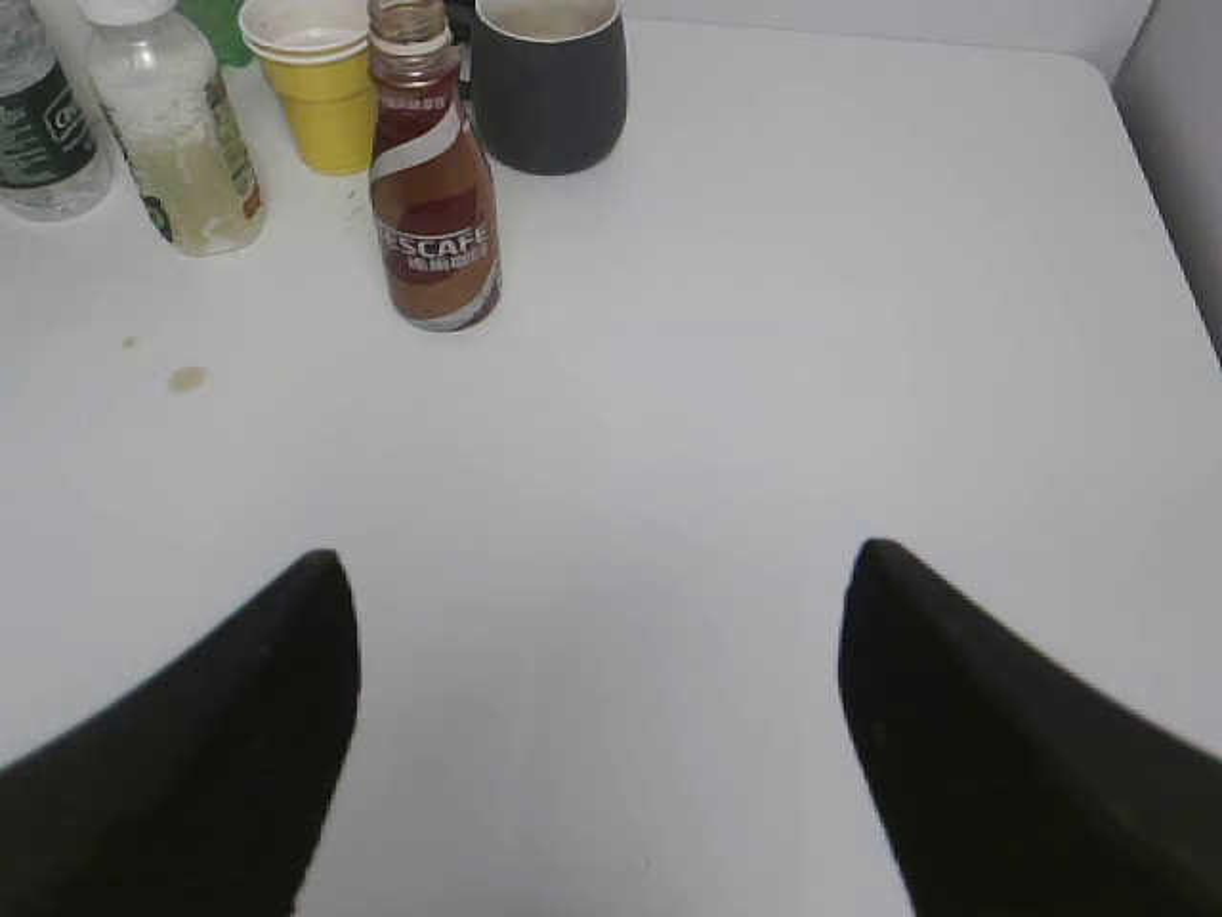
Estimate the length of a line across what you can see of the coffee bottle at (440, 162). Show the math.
True span ~ 4.9 cm
Edge pixels: (371, 170), (485, 158)
Span in pixels = sqrt((485 - 371)**2 + (170 - 158)**2) = 115 px
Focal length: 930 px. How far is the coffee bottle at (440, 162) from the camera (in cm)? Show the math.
Distance from the camera = focal length * true span / span in pixels = 930 * 4.9 / 115 = 39.6 cm
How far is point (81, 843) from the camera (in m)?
0.06
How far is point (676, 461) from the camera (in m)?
0.41
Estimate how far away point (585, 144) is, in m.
0.52
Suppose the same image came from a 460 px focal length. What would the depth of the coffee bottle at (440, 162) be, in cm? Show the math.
Distance from the camera = focal length * true span / span in pixels = 460 * 4.9 / 115 = 19.6 cm
